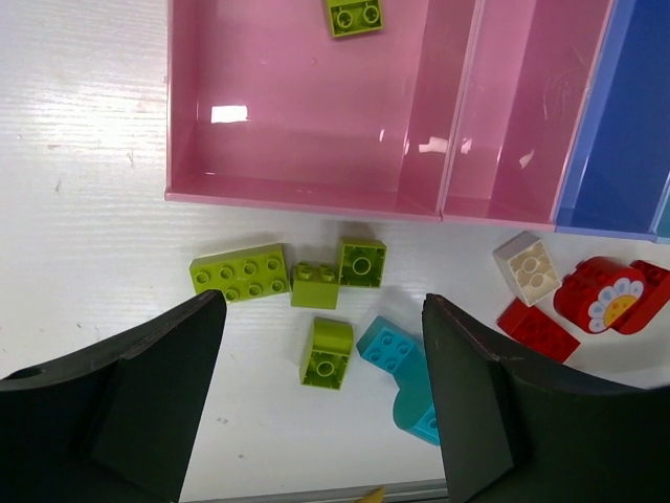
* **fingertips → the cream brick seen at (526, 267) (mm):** 224
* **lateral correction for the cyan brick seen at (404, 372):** right
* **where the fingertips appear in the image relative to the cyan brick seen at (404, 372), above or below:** above
